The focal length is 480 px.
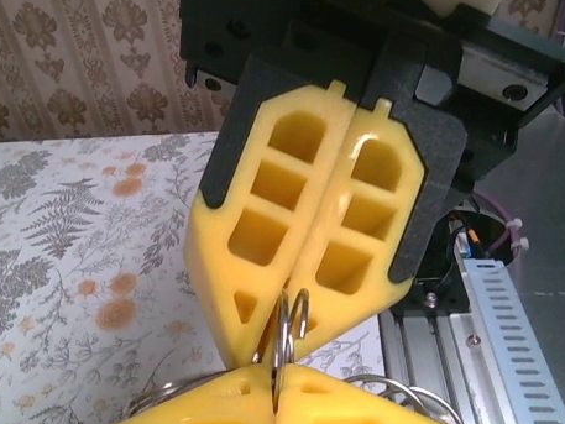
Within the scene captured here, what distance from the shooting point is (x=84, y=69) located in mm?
747

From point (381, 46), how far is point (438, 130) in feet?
0.080

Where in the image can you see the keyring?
(291, 328)

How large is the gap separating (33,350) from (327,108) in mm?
445

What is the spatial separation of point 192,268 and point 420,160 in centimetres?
5.8

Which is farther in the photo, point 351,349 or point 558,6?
point 558,6

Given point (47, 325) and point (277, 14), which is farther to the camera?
point (47, 325)

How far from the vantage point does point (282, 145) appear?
11.5 centimetres

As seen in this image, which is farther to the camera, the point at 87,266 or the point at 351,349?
the point at 87,266

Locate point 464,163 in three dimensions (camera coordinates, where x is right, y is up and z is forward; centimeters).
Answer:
(5.6, 1.5, 15.0)

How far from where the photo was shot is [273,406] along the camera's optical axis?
0.242 feet

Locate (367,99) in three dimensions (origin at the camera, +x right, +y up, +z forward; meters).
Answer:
(0.019, 0.026, 0.111)

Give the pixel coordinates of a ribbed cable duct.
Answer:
[502, 331]

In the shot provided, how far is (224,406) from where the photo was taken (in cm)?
7.4

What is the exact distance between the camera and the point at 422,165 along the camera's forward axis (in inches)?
4.41

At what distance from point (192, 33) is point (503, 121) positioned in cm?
9.3

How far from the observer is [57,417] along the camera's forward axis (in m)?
0.394

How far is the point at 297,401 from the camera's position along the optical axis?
75mm

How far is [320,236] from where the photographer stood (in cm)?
10.7
